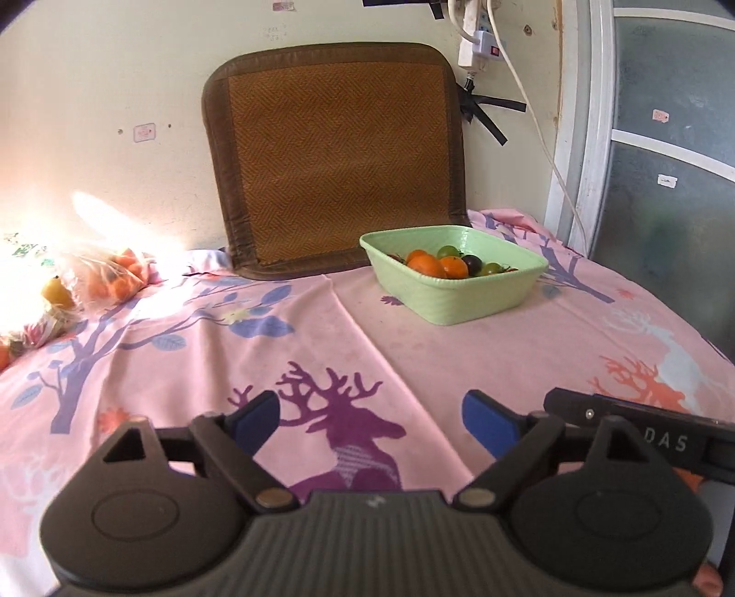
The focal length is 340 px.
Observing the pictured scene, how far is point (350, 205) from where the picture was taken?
0.489 m

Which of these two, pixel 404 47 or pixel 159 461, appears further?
pixel 404 47

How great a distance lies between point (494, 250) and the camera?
0.413 meters

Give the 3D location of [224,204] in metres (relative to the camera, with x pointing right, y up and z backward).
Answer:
(-0.213, 0.158, -0.432)

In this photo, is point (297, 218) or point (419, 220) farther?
point (419, 220)

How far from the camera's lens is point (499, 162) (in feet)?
1.856

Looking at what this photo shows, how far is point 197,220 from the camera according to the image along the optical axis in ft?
1.428

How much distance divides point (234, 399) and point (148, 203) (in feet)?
1.162

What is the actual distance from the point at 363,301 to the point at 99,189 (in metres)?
0.416

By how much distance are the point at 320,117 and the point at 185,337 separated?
1.102 ft

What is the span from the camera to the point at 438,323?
0.318 meters

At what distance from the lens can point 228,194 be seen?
0.426 metres

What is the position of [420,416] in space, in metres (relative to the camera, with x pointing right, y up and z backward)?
(0.029, -0.066, -0.218)

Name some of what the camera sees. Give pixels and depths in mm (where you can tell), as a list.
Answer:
- taped power strip (468,58): 411 mm
- green basket (459,302): 298 mm
- woven cushion (335,160): 449 mm
- glazed door (665,137)
- pink deer-print cloth (459,358): 276 mm

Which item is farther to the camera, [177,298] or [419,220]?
[419,220]

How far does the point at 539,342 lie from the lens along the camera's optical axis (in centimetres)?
29.7

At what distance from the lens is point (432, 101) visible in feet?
1.466

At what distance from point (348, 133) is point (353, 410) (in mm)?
387
